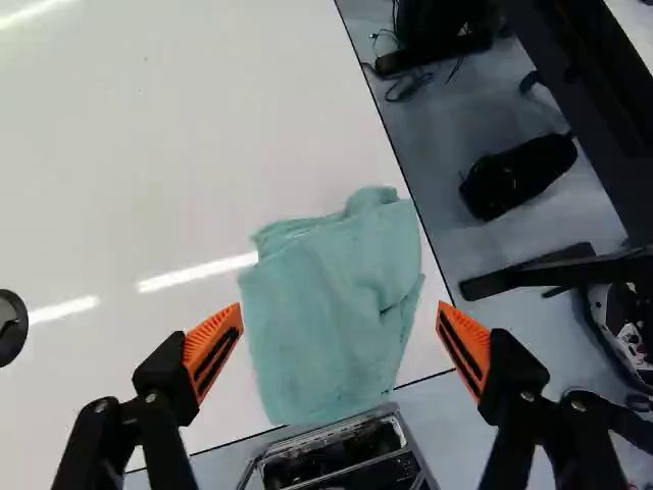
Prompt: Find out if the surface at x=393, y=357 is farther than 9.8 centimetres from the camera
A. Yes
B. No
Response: A

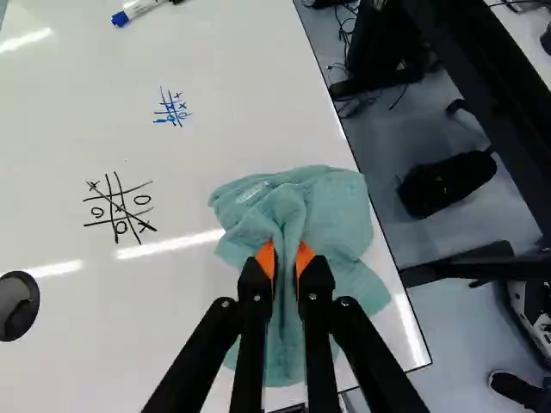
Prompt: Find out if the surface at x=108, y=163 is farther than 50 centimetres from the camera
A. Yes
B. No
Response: B

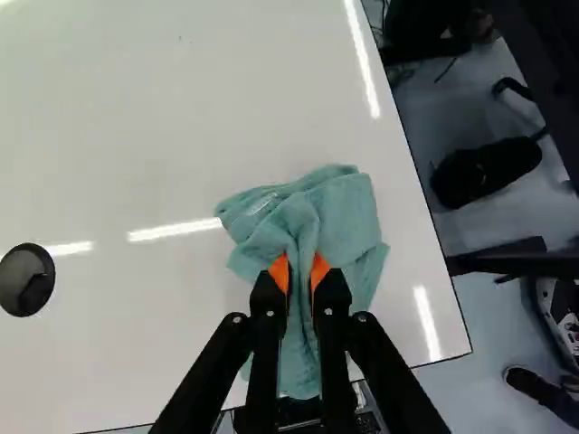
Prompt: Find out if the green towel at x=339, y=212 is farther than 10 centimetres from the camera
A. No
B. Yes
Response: B

